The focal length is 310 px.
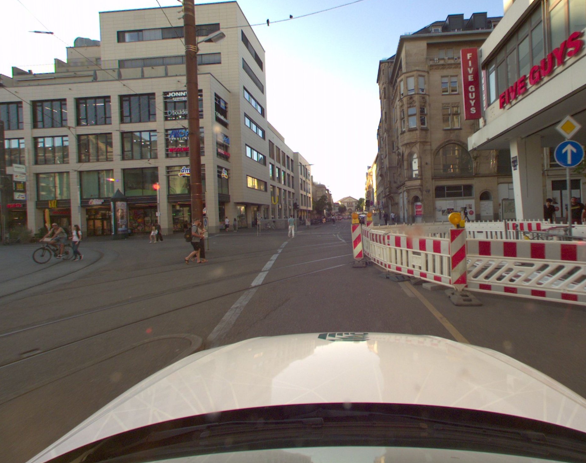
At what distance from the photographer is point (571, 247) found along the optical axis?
408 cm

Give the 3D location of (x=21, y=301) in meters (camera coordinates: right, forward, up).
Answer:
(-5.43, 7.27, -1.38)

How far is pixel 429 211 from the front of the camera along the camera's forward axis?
3242cm

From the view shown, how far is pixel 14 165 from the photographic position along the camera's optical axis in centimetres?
4082

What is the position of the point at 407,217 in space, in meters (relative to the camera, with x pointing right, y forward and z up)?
(13.63, 34.59, 1.63)

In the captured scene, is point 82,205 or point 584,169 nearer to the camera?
point 584,169

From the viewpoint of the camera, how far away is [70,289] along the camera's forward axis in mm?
8355

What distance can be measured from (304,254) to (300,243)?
5140mm

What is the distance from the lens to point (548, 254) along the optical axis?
14.2 ft

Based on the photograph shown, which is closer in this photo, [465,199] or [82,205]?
[465,199]

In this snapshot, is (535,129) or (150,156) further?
(150,156)

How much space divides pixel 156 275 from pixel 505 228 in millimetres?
11513

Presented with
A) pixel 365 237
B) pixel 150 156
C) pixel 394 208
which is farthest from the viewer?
pixel 394 208

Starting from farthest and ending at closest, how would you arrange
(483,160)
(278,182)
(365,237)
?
(278,182) → (483,160) → (365,237)

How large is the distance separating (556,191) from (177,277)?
1515 inches

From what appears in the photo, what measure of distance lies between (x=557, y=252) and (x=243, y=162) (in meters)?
41.2

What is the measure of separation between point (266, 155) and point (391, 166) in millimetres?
21499

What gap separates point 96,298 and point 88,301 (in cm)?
22

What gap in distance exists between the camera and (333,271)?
826cm

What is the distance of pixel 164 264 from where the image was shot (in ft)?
39.7

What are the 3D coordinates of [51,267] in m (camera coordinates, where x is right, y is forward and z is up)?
(-8.85, 13.12, -1.28)

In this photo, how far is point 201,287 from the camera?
24.3 feet

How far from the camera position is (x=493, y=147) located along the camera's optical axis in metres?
12.0
